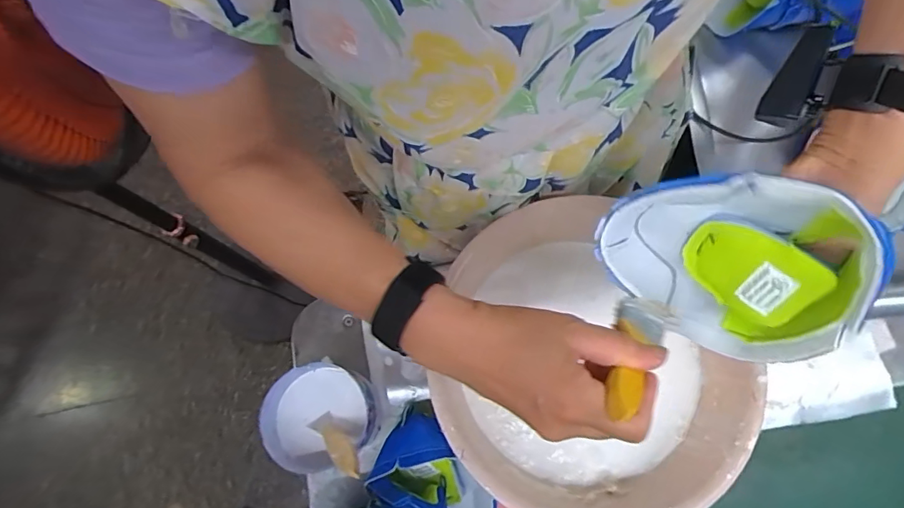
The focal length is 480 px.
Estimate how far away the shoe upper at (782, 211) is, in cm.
32.2
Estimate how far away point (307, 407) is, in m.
0.475
